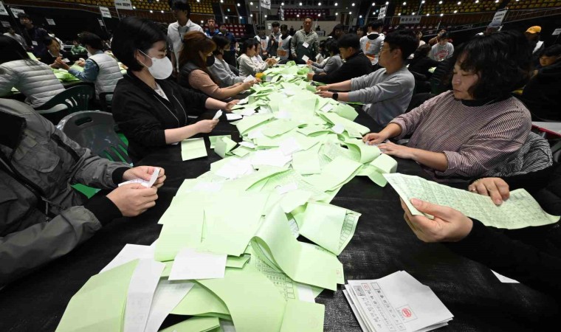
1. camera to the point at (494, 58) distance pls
30.3in
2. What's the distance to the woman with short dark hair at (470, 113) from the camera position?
34.1in
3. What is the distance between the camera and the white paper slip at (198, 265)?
19.8in
